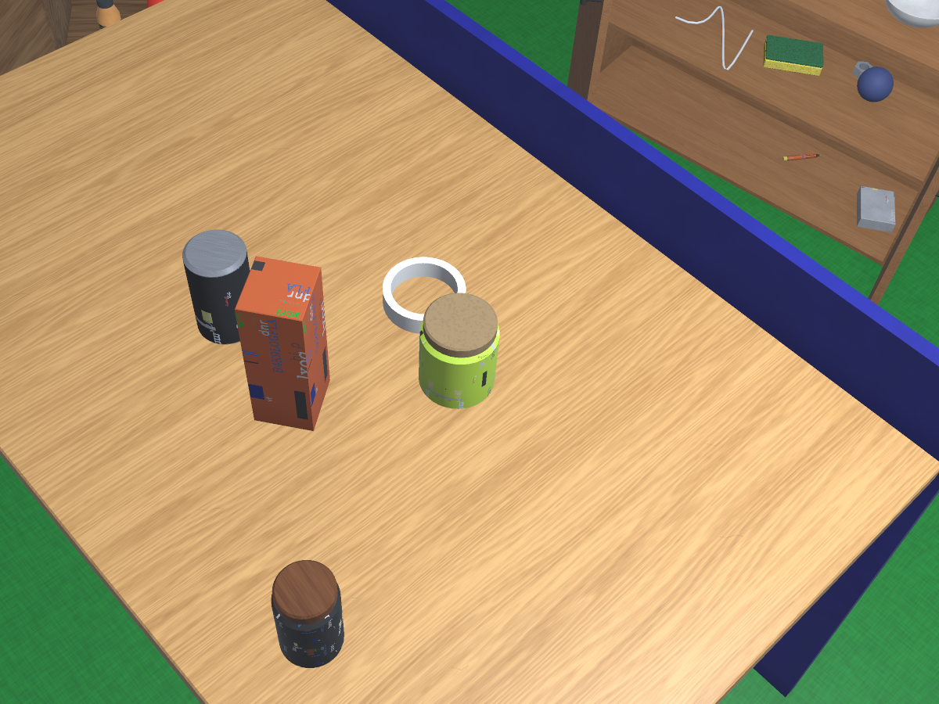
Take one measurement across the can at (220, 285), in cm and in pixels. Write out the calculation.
Physical size ≈ 13.1 cm
Edge pixels: (209, 230), (232, 343)
Size in pixels = √((232 − 209)² + (343 − 230)²) = 115 px
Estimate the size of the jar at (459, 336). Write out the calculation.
Physical size ≈ 12.4 cm
Edge pixels: (451, 407), (464, 293)
Size in pixels = √((464 − 451)² + (407 − 293)²) = 115 px
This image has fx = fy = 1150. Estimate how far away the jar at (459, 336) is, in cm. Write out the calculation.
Depth = focal length × physical size ÷ size in pixels = 1150 × 12.4 ÷ 115 = 124.0 cm
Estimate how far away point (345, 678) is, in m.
1.053
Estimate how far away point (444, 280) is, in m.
1.342
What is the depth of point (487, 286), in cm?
134.5
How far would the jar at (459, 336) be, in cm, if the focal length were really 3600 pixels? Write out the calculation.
Depth = focal length × physical size ÷ size in pixels = 3600 × 12.4 ÷ 115 = 388.2 cm
